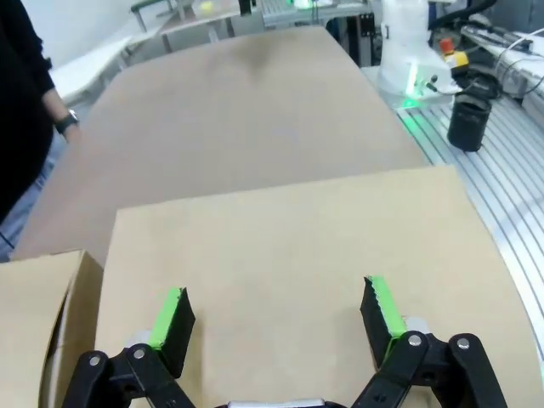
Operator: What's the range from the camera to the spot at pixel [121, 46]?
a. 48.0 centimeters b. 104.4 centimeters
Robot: b
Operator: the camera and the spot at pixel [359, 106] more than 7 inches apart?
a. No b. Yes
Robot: b
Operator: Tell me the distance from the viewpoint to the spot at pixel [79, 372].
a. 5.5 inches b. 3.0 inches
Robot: b
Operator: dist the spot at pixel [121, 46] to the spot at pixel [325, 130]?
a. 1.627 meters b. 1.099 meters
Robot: b
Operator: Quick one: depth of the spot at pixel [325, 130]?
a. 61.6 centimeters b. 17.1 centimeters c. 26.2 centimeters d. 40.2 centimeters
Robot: d
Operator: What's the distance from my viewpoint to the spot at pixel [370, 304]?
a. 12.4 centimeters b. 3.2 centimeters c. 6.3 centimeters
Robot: a
